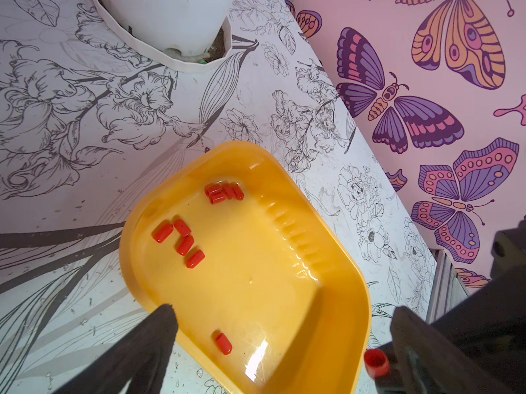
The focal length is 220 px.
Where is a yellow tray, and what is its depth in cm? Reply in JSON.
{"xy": [276, 288], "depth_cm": 26.5}
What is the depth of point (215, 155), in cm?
20.1
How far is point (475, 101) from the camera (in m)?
0.42
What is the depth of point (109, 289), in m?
0.18
